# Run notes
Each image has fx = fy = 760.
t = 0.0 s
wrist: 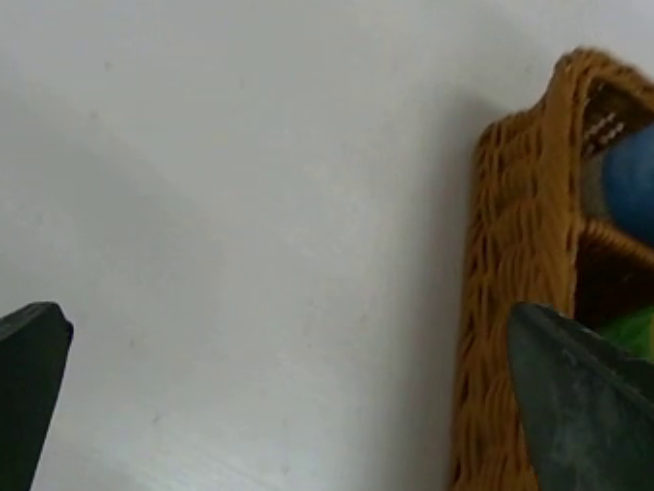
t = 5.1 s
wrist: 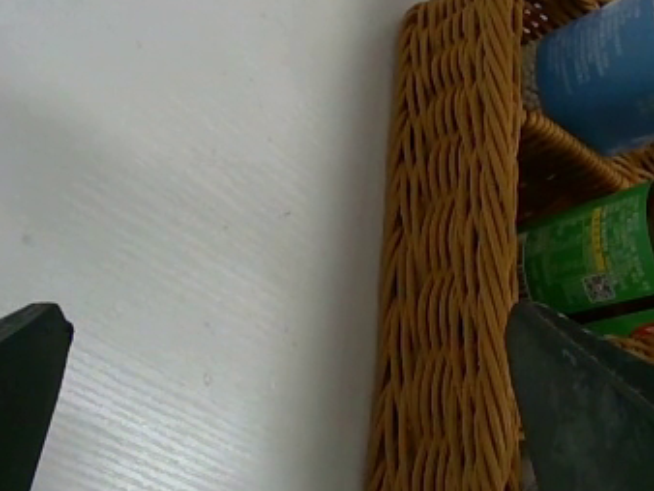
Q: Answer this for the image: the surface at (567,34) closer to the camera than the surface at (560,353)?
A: No.
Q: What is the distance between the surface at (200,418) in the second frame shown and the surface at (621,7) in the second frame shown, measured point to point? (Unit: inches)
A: Around 8.6 inches.
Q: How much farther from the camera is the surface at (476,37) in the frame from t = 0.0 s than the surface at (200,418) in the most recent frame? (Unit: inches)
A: 7.4 inches.
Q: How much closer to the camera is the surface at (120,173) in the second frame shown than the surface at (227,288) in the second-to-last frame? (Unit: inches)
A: 1.9 inches.
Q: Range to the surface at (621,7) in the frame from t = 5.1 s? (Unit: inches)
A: Around 11.4 inches.
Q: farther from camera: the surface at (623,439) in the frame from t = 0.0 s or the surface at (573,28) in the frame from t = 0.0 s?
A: The surface at (573,28) in the frame from t = 0.0 s.
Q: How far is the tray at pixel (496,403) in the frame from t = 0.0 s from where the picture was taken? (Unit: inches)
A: Around 11.0 inches.
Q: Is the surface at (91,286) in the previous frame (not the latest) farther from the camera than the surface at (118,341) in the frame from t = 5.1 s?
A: Yes.
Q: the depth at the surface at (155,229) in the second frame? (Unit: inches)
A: Around 9.1 inches.
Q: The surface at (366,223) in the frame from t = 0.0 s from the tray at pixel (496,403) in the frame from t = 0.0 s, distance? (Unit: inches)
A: Around 3.6 inches.
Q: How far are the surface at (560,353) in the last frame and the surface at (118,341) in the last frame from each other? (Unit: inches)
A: Around 5.3 inches.
